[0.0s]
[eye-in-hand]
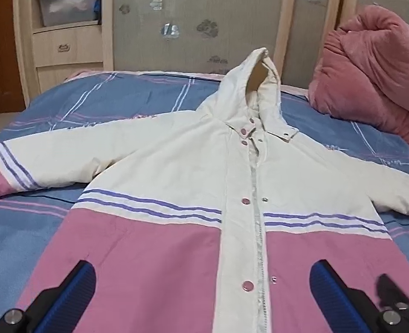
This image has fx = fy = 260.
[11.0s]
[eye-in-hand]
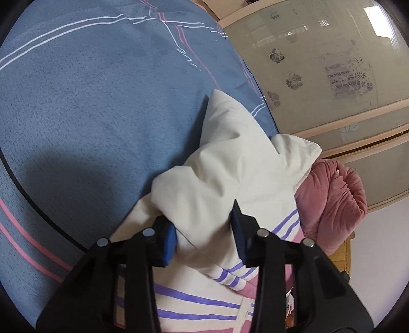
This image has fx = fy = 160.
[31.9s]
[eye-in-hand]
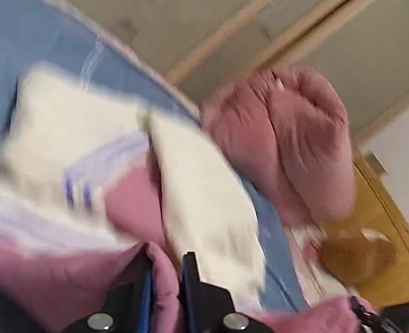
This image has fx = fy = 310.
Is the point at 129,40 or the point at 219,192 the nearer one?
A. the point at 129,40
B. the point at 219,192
B

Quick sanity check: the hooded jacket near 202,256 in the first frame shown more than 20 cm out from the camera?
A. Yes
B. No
A

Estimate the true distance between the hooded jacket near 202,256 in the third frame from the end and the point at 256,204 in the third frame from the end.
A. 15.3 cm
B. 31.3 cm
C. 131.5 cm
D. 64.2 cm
A

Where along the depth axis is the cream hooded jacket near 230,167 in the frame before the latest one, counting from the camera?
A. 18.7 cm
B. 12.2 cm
B

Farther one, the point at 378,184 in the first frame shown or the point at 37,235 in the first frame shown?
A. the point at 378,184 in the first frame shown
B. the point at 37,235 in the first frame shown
A

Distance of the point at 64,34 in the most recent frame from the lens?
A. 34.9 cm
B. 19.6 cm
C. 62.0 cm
C

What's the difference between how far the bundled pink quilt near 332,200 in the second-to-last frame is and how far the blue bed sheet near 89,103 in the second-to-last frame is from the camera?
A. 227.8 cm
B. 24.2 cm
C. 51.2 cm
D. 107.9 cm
C

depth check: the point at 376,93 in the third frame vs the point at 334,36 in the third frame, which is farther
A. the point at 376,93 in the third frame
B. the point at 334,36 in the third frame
A

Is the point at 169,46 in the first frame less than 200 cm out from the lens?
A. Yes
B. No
A

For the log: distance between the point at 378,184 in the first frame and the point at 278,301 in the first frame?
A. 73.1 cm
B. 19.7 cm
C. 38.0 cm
C

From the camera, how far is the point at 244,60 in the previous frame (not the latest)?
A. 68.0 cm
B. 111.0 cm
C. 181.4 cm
A

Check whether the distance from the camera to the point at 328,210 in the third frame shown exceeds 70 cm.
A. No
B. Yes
B

